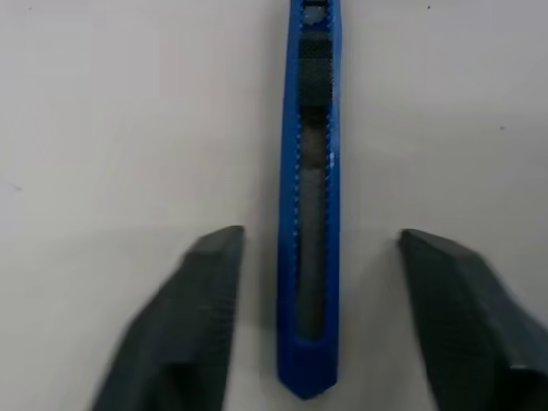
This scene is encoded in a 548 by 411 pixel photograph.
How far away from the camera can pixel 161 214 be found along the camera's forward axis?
0.368ft

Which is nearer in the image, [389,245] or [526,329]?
[526,329]

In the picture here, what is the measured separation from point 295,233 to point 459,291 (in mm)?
41

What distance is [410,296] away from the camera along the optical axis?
0.10 metres

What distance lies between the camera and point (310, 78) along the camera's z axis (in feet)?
0.36

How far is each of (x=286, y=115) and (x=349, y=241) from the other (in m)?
0.04

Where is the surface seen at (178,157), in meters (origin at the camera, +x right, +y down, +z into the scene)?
(-0.027, -0.013, 0.117)

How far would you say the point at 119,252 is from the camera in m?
0.11

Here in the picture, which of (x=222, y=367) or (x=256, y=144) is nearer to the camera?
(x=222, y=367)

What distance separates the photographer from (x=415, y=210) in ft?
0.34

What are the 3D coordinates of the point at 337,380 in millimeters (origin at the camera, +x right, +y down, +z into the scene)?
(14, 40, 93)

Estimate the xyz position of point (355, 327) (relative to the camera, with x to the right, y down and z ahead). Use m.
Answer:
(0.019, 0.029, 0.097)

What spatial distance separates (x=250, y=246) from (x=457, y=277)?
5.1cm

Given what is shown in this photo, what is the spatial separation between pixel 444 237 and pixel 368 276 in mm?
21

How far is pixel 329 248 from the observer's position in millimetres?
98

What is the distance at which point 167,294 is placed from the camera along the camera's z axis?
0.07 metres

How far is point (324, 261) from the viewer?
10.0cm

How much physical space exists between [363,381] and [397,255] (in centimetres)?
3.1

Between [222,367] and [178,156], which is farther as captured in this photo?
[178,156]

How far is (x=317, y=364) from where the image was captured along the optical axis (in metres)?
0.09

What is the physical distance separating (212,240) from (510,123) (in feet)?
0.28
